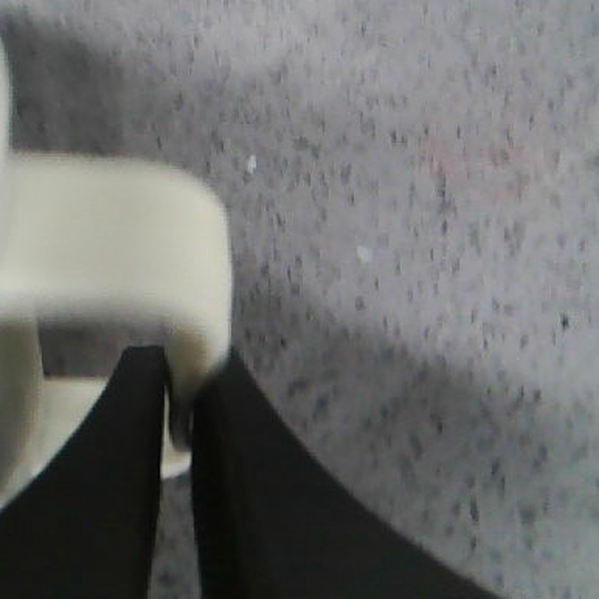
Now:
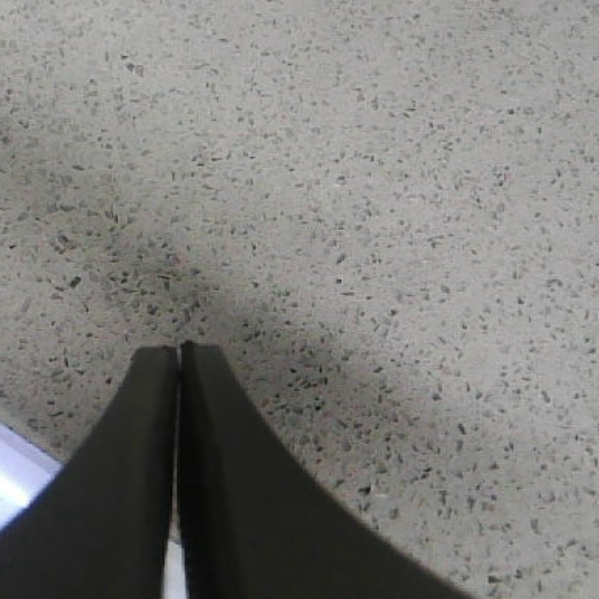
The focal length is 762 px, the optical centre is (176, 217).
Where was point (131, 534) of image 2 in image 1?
on the gripper
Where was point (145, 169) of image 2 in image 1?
out of view
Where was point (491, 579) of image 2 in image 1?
out of view
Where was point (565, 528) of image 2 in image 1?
out of view
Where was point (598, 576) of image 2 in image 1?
out of view
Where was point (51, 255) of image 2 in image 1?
out of view
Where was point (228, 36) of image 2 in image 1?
out of view
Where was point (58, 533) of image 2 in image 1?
on the gripper
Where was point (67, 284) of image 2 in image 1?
out of view
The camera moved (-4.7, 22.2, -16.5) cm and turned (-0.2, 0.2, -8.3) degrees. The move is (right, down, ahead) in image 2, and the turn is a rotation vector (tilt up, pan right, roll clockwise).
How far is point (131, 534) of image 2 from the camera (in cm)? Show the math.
Match in image 1: it moves with the camera, so can't triangulate
Depth ≈ 6.6 cm
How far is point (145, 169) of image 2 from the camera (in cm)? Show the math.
Match in image 1: out of view, so can't triangulate
Depth ≈ 23.3 cm
